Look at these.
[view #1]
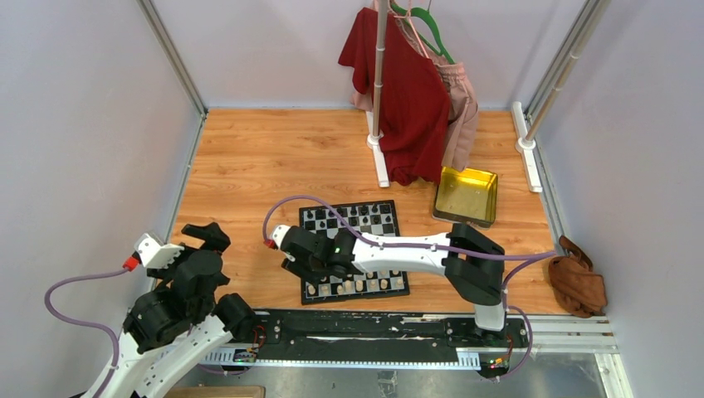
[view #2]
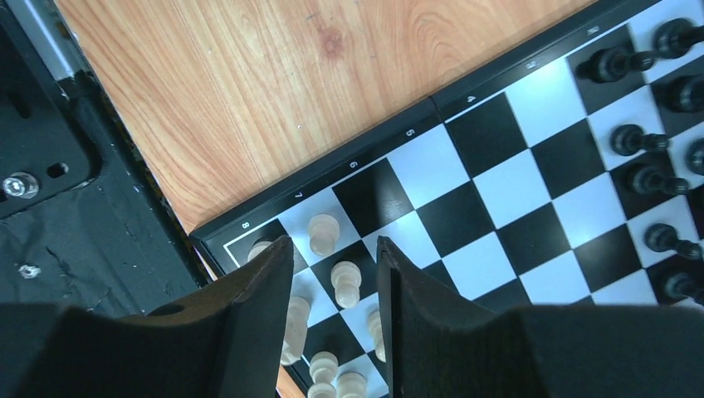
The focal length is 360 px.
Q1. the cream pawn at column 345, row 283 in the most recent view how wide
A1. 15 mm

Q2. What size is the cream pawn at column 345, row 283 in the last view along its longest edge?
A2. 23 mm

